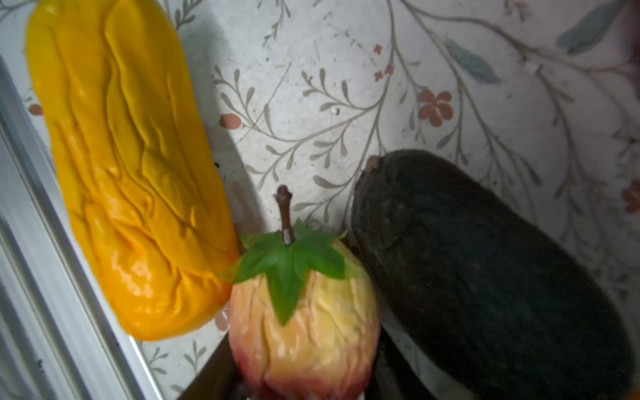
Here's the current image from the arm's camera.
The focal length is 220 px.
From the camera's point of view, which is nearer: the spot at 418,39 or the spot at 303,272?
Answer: The spot at 303,272 is the nearer one.
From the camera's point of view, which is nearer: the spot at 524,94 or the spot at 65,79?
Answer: The spot at 65,79 is the nearer one.
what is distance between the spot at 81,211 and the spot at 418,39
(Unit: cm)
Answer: Roughly 13.6 cm in a straight line.
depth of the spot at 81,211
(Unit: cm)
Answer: Close to 6.7 cm.
